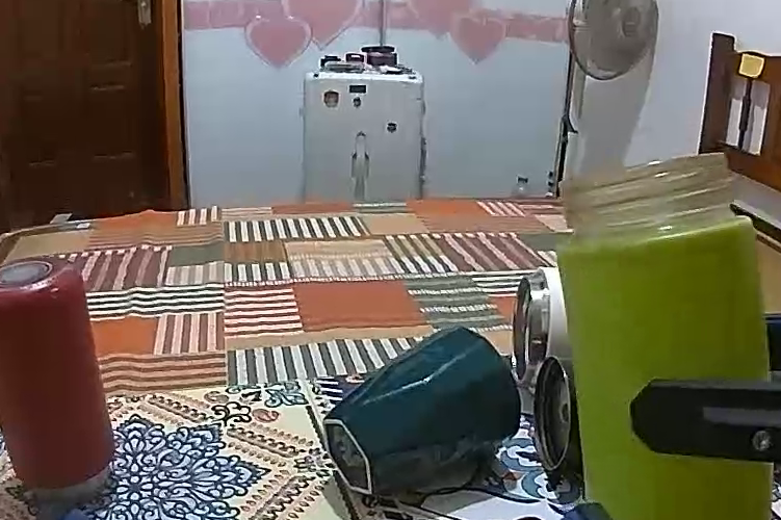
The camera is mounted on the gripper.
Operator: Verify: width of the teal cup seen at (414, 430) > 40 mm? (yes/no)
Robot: yes
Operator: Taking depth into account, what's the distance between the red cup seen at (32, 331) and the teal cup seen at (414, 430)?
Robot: 18.1 cm or so.
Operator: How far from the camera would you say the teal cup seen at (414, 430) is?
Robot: Roughly 29.9 cm.
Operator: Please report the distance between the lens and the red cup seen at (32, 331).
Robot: Estimated at 26.3 cm.
